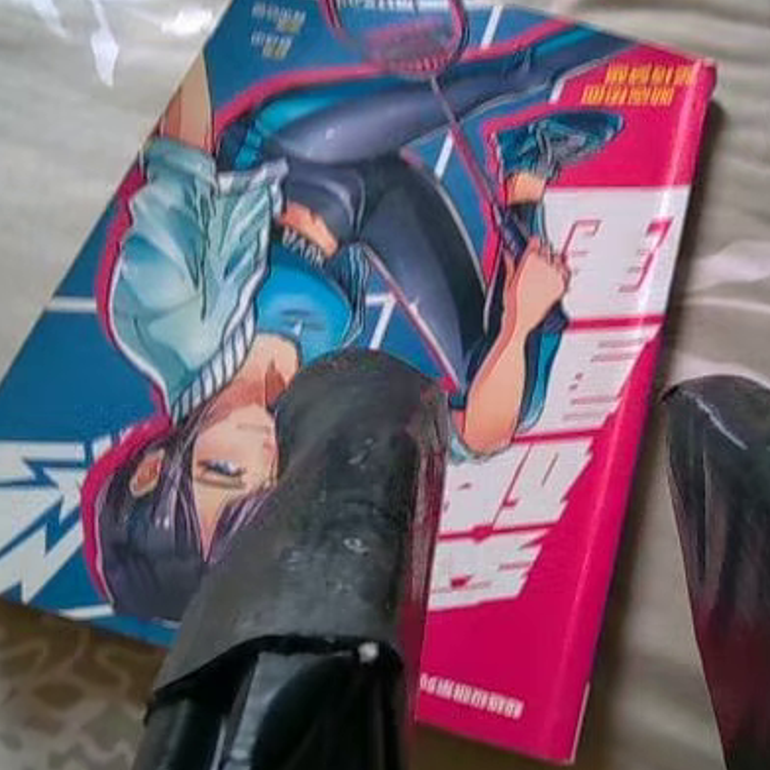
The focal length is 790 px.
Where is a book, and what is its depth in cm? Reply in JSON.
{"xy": [439, 177], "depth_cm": 22.8}
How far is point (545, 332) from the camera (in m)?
0.21
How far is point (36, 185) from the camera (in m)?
0.23
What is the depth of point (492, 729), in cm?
16.8
